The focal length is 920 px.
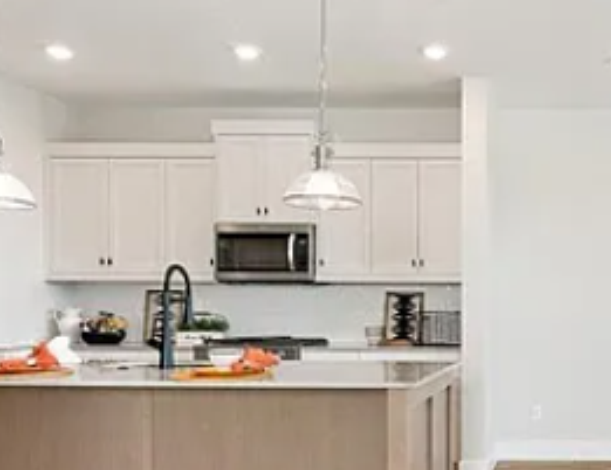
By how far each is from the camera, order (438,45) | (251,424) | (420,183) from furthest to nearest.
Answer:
1. (420,183)
2. (438,45)
3. (251,424)

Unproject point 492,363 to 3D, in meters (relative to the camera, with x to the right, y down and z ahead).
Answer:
(1.38, 0.94, 6.63)

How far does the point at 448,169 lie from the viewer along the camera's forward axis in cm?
638

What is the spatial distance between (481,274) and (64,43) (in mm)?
2779

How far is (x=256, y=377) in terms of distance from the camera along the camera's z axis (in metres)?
3.51

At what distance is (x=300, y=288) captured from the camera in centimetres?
692

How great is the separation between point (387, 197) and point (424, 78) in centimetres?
90

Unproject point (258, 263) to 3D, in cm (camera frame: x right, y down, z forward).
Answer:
(-31, 20, 656)

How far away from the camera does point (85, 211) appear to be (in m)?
7.02

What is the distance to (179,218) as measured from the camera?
6876mm

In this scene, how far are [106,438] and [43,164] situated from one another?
3.81 m

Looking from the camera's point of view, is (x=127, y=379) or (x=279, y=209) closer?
(x=127, y=379)

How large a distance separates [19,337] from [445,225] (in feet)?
9.91

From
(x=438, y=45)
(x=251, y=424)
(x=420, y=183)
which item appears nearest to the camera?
(x=251, y=424)

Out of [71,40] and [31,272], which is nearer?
[71,40]

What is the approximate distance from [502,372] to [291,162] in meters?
2.16

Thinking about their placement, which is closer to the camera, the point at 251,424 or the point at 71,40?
the point at 251,424

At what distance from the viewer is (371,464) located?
341cm

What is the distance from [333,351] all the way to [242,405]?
2.86 metres

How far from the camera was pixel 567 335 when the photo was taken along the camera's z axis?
661 centimetres

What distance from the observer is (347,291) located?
6817 mm

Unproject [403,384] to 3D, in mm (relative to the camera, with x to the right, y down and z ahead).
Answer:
(343, 524, 3191)

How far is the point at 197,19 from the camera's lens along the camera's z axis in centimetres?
511
